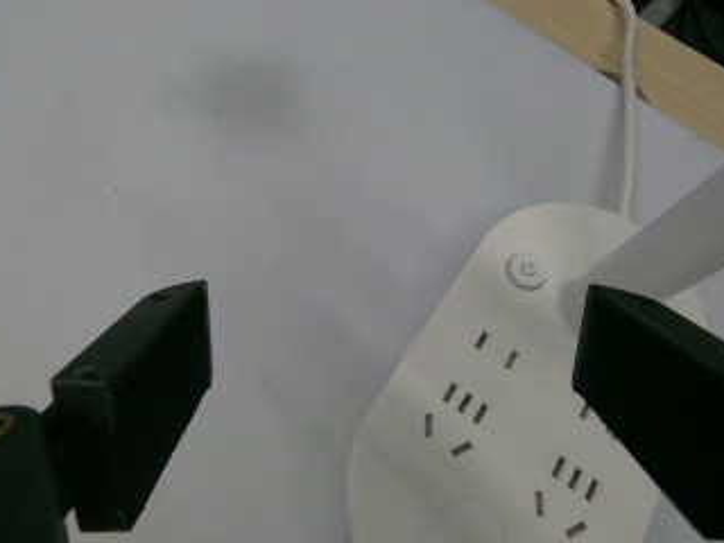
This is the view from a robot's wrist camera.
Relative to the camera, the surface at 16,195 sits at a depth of 23 cm.
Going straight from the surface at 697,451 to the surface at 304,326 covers 16 cm.
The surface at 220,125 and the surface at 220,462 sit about 17 cm from each other.
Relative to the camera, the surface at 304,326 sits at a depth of 21 cm.
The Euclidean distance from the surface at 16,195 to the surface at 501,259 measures 23 cm.
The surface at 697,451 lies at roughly 7 cm from the camera.
